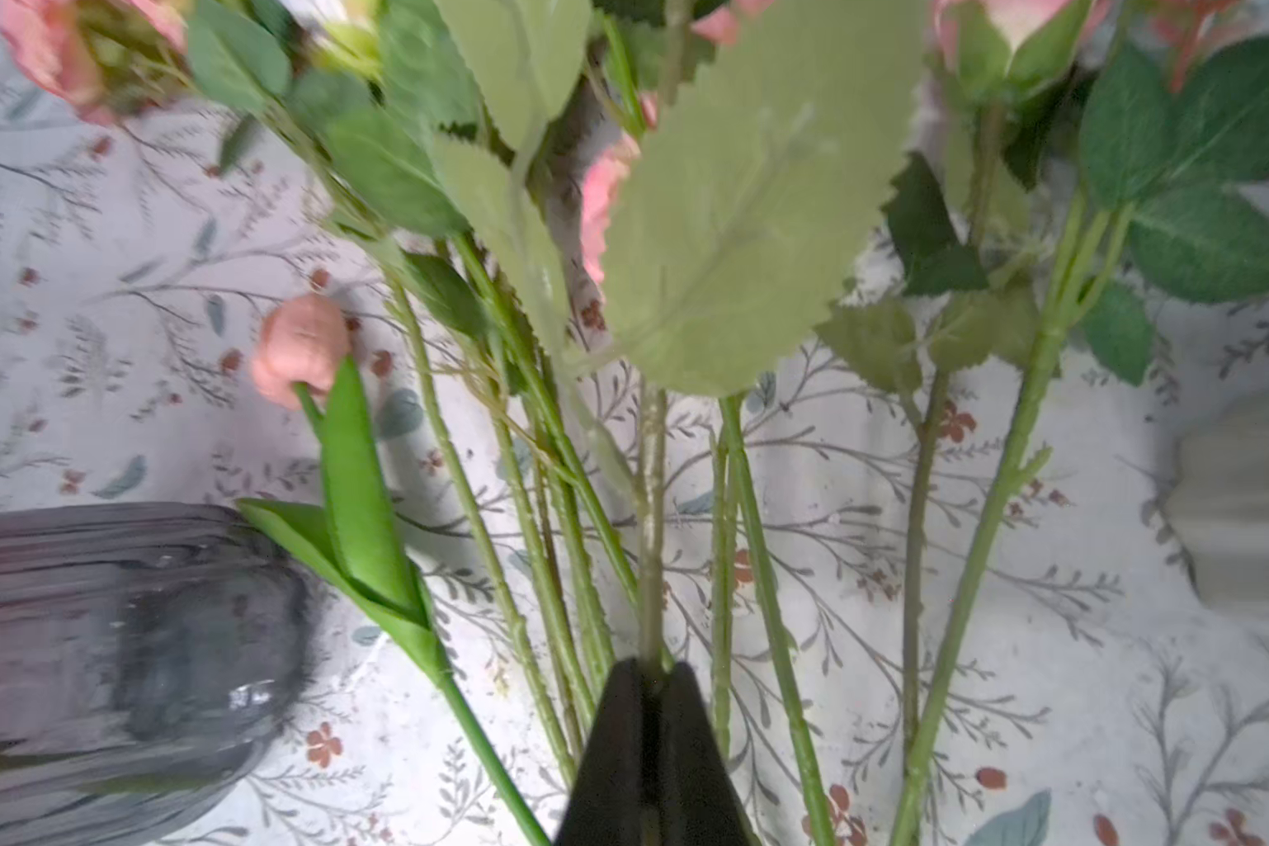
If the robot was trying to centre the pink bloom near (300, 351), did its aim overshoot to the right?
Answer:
yes
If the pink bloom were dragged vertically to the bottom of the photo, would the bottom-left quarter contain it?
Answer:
yes
